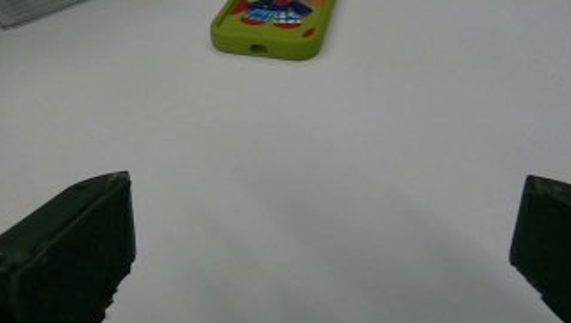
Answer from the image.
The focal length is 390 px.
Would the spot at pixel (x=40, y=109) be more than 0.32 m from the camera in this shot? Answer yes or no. No.
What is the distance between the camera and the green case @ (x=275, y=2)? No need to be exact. Estimated at 28 cm.
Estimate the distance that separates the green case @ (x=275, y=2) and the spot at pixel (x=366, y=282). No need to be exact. Approximately 21 cm.
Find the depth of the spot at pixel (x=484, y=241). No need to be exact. Close to 16 cm.
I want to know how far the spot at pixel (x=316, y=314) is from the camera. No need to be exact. Its depth is about 15 cm.
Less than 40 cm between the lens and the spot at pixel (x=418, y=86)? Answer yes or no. Yes.
